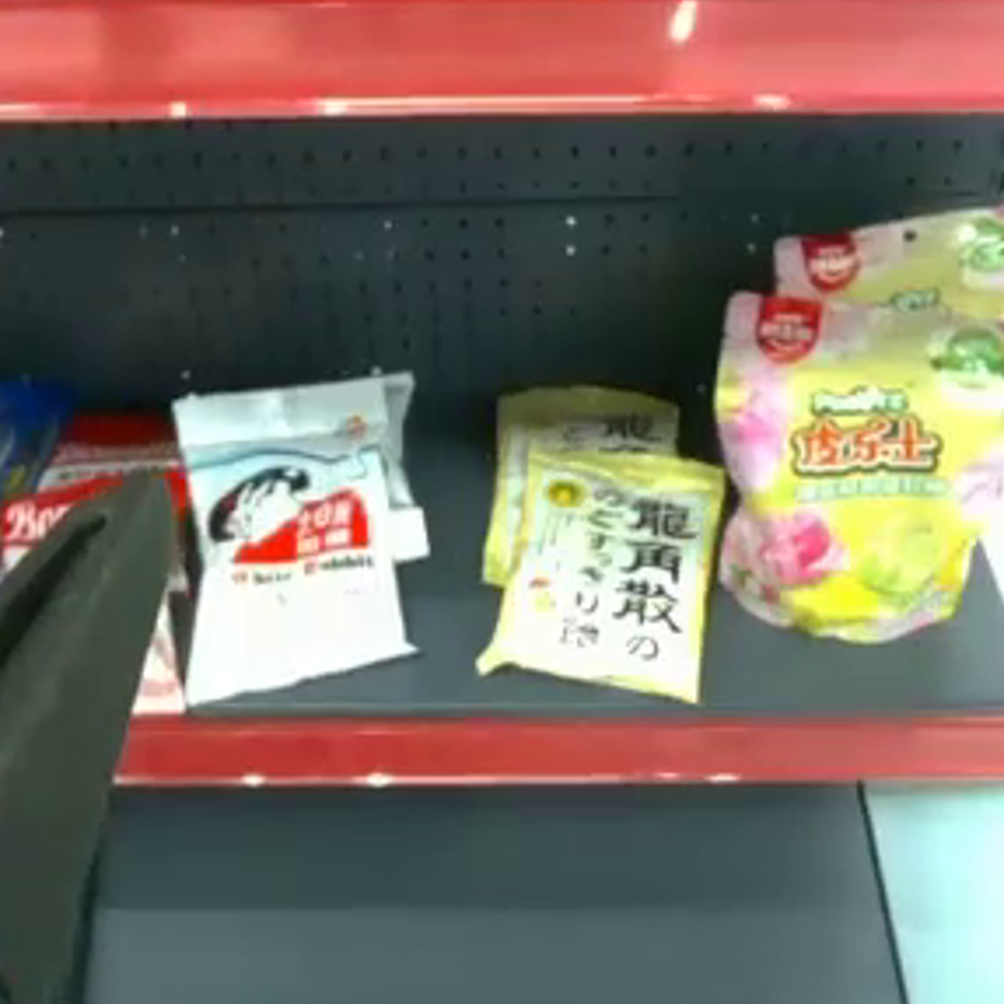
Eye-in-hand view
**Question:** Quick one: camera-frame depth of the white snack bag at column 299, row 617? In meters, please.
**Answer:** About 0.719 m.

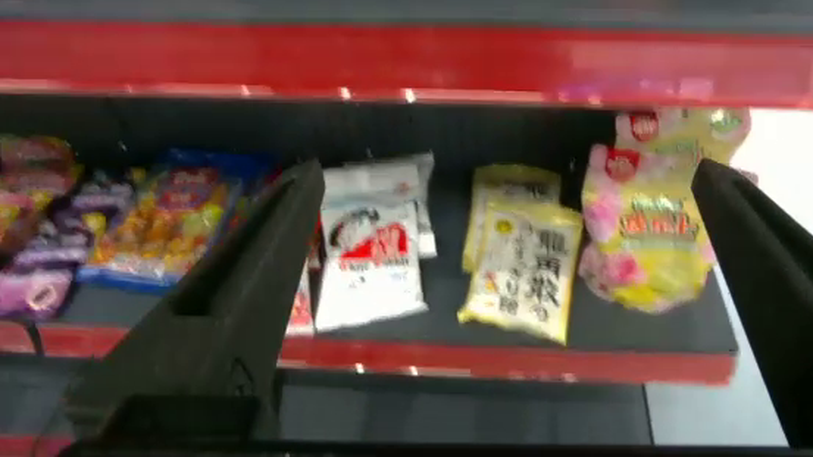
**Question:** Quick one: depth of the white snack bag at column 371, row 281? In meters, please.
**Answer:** About 0.619 m.

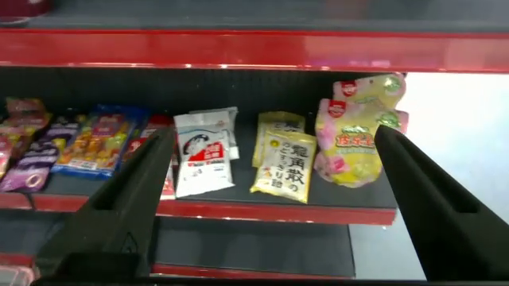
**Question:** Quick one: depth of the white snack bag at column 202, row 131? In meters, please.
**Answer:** About 0.686 m.

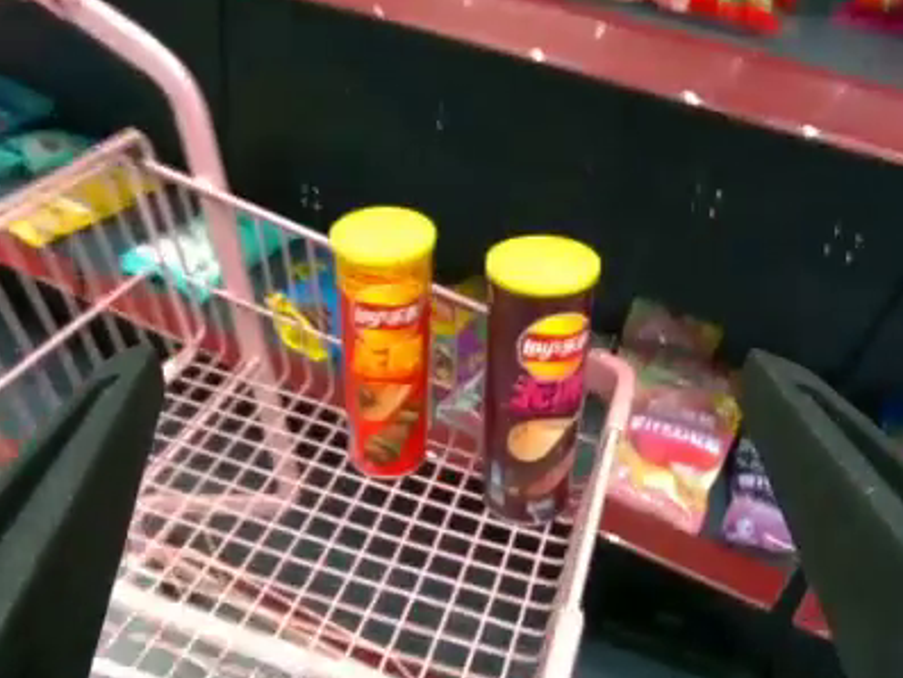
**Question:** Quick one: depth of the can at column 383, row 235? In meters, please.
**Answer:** About 0.495 m.

